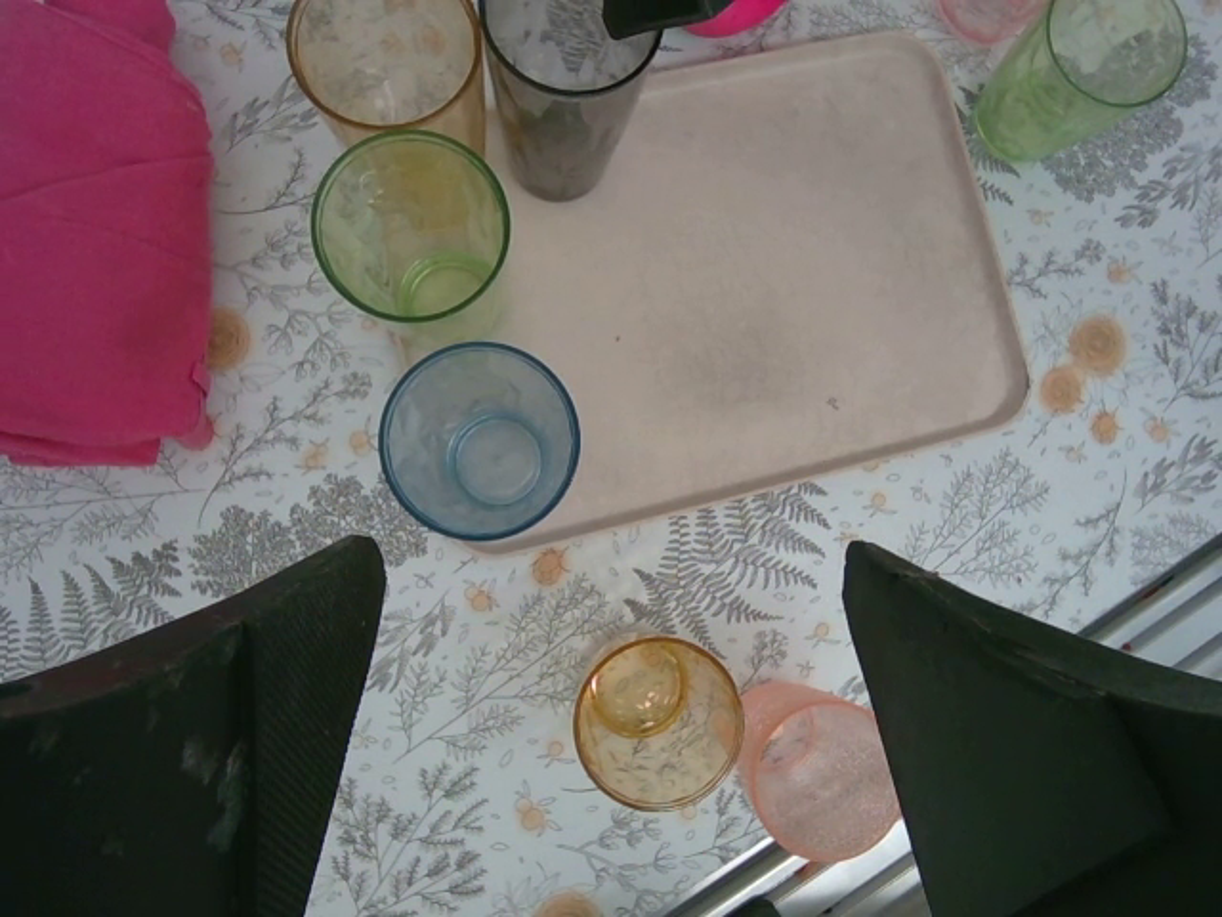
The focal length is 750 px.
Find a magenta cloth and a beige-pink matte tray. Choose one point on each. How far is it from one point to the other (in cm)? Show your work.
Magenta cloth: pixel (104, 125), depth ~ 37.9 cm
Beige-pink matte tray: pixel (770, 304), depth ~ 47.2 cm
Gap across the image ~ 36.8 cm
Depth gap = 47.2 - 37.9 = 9.3 cm
Straight-line distance = sqrt(gap across the image**2 + depth gap**2) = sqrt(36.8**2 + 9.3**2) = 38.0 cm
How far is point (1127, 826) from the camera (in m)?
0.07
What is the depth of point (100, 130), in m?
0.38
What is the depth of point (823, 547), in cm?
46.7
